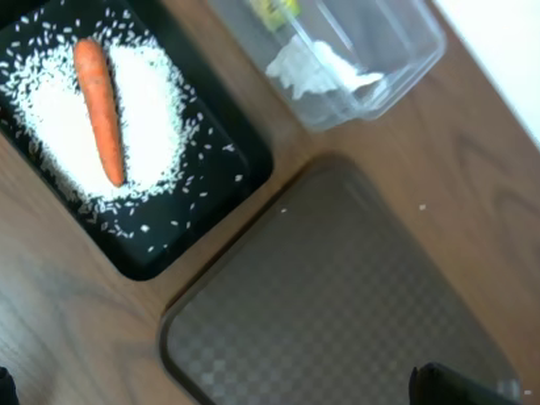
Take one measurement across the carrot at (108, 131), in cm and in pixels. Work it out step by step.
True size ~ 13.0 cm
Opposite edges: (84, 40), (122, 182)
Apparent size = sqrt((122 - 84)**2 + (182 - 40)**2) = 147 px
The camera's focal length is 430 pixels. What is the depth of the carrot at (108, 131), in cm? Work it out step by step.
Distance = focal length * true size / apparent size = 430 * 13.0 / 147 = 38.0 cm
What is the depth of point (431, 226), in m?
0.521
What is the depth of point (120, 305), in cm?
41.0
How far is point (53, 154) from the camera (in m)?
0.393
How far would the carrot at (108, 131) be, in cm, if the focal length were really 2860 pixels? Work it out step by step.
Distance = focal length * true size / apparent size = 2860 * 13.0 / 147 = 252.9 cm
